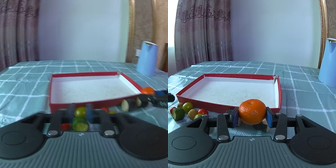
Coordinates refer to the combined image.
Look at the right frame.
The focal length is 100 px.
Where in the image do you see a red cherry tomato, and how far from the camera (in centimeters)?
(203, 111), 20.9 centimeters

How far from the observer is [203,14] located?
84.7cm

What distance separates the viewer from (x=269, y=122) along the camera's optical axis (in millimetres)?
103

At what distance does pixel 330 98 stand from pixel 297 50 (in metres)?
0.890

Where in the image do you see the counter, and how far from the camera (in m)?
(311, 103), 0.263 m

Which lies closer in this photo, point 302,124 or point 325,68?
point 302,124

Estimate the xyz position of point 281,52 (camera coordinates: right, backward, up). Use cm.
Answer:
(36.5, -112.1, 39.2)

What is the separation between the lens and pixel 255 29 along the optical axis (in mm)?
1153

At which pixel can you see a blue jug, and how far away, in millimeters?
(332,63), 339 millimeters

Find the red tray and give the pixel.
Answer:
(229, 105)

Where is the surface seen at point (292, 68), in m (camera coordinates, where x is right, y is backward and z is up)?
(0.266, -0.601, 0.108)

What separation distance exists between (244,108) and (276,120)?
0.049m

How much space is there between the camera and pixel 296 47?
0.993m

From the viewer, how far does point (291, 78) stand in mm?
441

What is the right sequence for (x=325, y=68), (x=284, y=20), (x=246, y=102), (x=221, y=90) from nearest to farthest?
(x=246, y=102) → (x=221, y=90) → (x=325, y=68) → (x=284, y=20)

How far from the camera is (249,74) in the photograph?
389 millimetres

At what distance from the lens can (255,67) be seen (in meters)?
0.598

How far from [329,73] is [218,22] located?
1.427 meters

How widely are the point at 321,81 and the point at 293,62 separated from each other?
0.742m

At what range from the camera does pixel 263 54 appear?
1.252 m

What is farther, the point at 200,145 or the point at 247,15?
the point at 247,15

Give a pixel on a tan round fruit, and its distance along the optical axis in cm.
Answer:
(192, 114), 20.0 cm

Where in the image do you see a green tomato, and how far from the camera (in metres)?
(187,107), 0.217 metres
